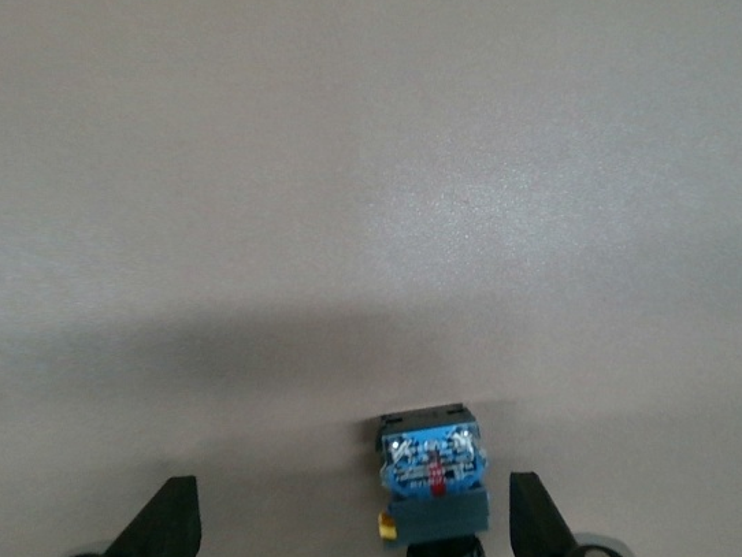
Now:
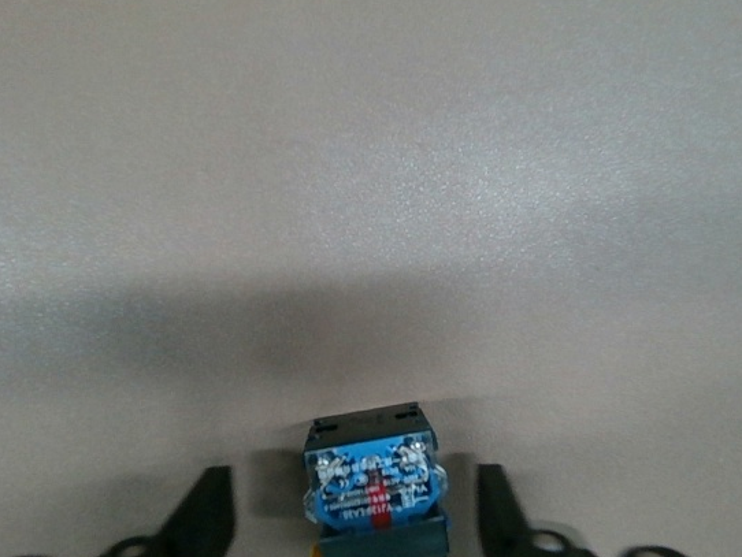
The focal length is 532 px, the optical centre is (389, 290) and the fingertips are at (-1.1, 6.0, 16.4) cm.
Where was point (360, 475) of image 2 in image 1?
[423, 454]
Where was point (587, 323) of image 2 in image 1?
[596, 343]
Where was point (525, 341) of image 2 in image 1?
[547, 356]
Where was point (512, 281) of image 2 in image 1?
[537, 309]
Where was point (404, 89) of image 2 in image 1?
[454, 160]
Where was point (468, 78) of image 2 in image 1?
[504, 152]
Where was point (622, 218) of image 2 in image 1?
[624, 260]
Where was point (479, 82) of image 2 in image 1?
[512, 155]
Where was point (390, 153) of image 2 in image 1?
[443, 209]
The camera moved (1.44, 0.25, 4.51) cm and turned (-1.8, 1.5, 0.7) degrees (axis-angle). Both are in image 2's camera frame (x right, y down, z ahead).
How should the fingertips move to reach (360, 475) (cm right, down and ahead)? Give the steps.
Match in image 1: (423, 454)
Lens distortion: small
Without the rotation = (423, 454) rotated by (1.8, -1.5, -0.7) degrees = (411, 435)
Disparity in x = 411 - 360 = 51 px
Pixels from centre = 411 - 389 = 22 px
Depth = (focal length × move right - pixels from centre × move ahead) / disparity = (532 × 1.44 - 22 × 4.51) / 51 = (766.08 - 99.22) / 51 = 666.86 / 51 = 13.1 cm
Right of the camera = (x - centre x) × depth / focal length = (360 - 389) × 13.1 / 532 = -0.7 cm
Down from the camera = (y - centre y) × depth / focal length = (475 - 290) × 13.1 / 532 = 4.6 cm
Offset = (right, down, depth) - fingertips = (-0.7, 4.6, 13.1) - (-1.1, 6.0, 16.4) = (0.4, -1.4, -3.3) cm
Between the fingers? maybe
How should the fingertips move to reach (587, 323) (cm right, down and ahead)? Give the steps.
Match in image 1: (596, 343)
Lens distortion: small
Without the rotation = (596, 343) rotated by (1.8, -1.5, -0.7) degrees = (580, 323)
Disparity in x = 580 - 587 = -7 px, too small to triangulate
Depth by eye ≈ 15.9 cm
Right of the camera = (x - centre x) × depth / focal length = (587 - 389) × 15.9 / 532 = 5.9 cm
Down from the camera = (y - centre y) × depth / focal length = (323 - 290) × 15.9 / 532 = 1.0 cm
Offset = (right, down, depth) - fingertips = (5.9, 1.0, 15.9) - (-1.1, 6.0, 16.4) = (7.0, -5.0, -0.5) cm
Between the fingers? no
